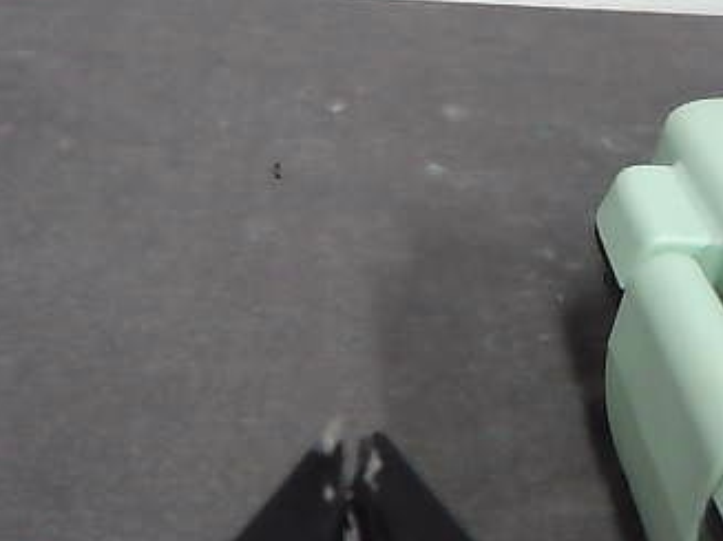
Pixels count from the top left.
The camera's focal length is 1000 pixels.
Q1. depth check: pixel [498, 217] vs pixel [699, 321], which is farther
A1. pixel [498, 217]

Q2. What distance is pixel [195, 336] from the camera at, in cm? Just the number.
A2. 36

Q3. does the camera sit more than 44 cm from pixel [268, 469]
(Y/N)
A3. N

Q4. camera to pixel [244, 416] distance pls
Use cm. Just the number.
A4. 33

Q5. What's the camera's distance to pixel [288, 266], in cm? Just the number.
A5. 40

